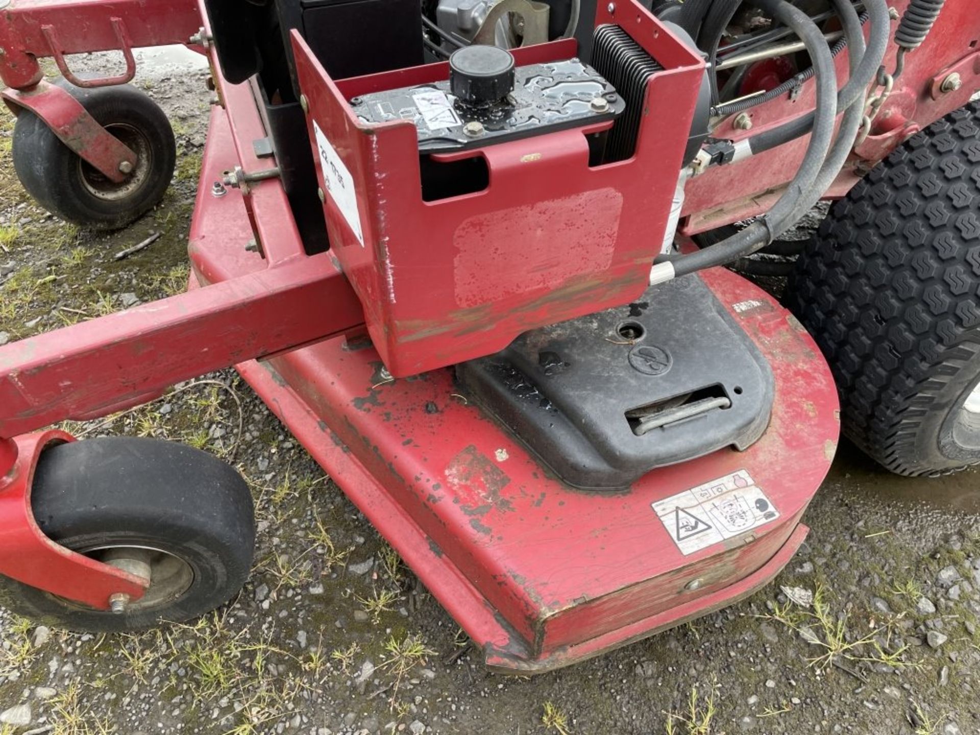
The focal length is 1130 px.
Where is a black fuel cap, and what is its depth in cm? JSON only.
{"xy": [481, 73], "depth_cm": 95.9}
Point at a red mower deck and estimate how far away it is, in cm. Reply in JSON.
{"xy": [510, 502], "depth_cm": 122.1}
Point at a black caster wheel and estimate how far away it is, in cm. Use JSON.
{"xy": [79, 176], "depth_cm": 180.4}
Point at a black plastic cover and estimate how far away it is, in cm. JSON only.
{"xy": [627, 377], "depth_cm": 122.7}
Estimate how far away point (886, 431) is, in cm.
142.3
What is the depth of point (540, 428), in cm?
121.9
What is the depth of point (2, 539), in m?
1.12
